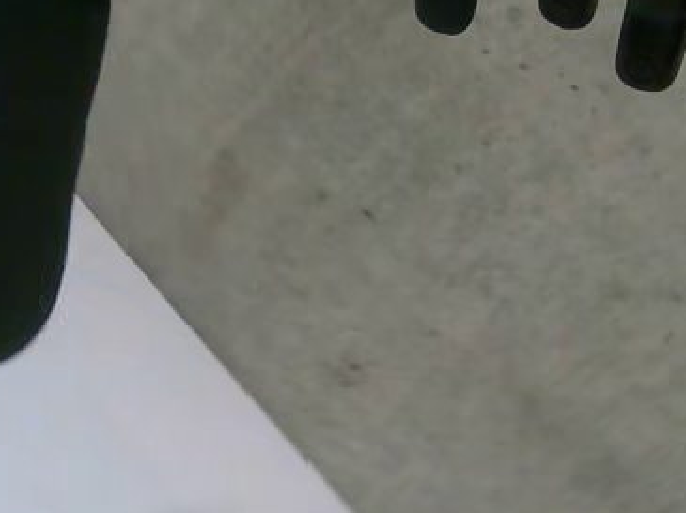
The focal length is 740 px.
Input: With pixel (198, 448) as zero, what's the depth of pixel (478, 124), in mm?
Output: 75 mm.
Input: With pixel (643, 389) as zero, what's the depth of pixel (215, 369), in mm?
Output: 82 mm.
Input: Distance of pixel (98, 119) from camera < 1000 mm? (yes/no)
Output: Yes.
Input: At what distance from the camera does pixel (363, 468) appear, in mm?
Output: 563 mm.
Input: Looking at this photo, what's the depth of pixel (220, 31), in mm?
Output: 623 mm.
